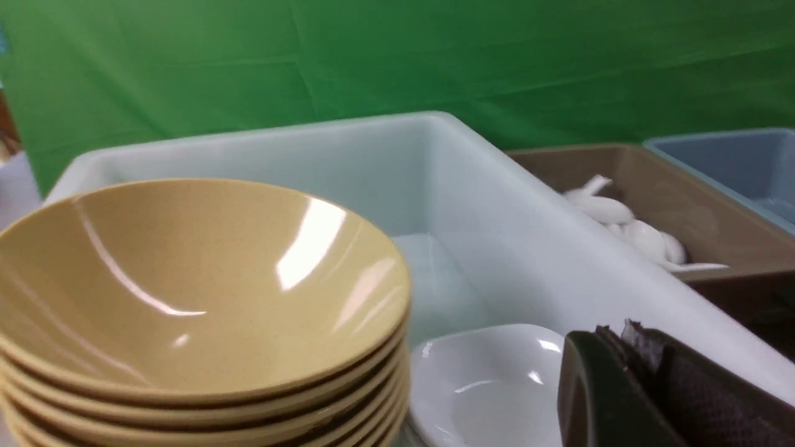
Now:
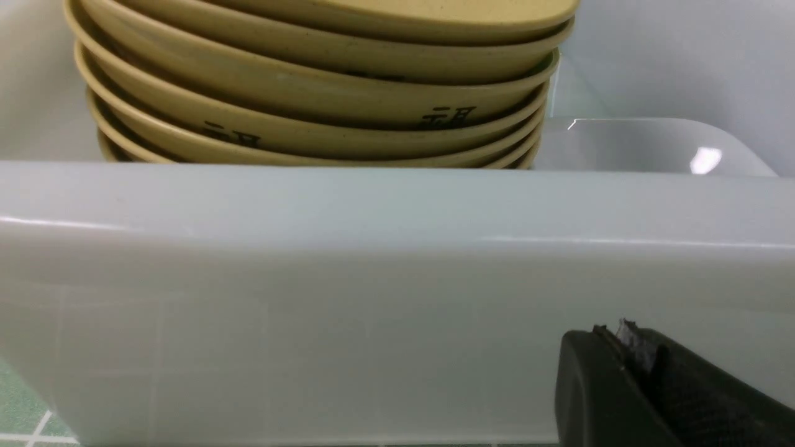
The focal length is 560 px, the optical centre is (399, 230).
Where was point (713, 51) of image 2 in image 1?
[531, 254]
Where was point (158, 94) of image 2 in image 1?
out of view
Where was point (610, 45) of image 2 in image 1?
[462, 232]
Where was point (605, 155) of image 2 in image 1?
[464, 365]
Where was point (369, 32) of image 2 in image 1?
[245, 402]
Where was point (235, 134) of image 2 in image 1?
out of view
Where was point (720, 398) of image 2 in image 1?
on the gripper
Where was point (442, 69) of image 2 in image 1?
[306, 402]
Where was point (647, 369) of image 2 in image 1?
on the gripper
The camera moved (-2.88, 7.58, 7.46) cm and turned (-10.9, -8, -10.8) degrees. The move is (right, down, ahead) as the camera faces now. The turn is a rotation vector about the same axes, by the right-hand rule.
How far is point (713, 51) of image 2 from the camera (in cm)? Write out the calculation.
In image 1: (531, 254)
Lens distortion: small
With the camera's turn undone = (531, 254) rotated by (10.9, 8, 10.8) degrees = (621, 179)
Parallax in y = 179 - 51 = 128 px
Pixels from centre = 179 - 230 = -51 px
Depth = (focal length × move down - pixels from centre × move ahead) / parallax = (560 × 7.58 - (-51) × 7.46) / 128 = (4244.8 - (-380.46)) / 128 = 4625.26 / 128 = 36.1 cm
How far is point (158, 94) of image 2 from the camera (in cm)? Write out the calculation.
In image 1: out of view, so can't triangulate
Depth by eye ≈ 19.3 cm
